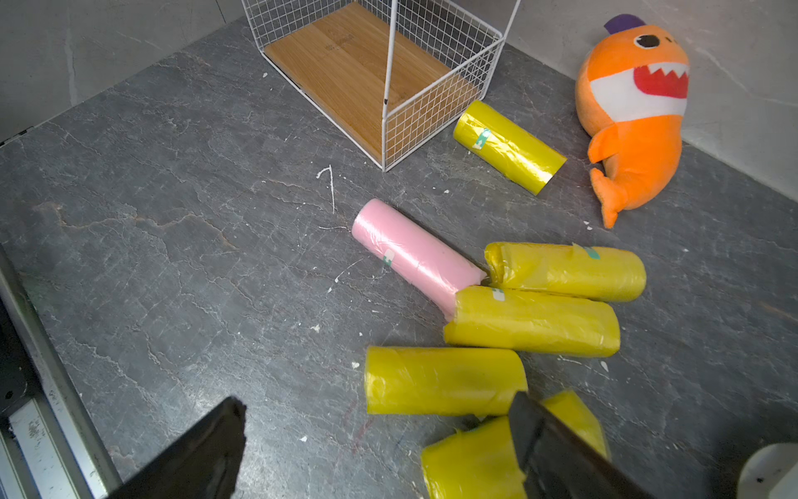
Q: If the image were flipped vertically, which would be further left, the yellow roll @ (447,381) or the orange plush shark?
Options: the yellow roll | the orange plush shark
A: the yellow roll
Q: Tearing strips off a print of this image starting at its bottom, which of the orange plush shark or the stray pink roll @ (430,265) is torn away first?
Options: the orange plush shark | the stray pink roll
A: the stray pink roll
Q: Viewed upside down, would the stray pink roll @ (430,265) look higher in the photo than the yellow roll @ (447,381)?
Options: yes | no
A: no
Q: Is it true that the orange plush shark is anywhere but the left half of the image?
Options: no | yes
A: yes
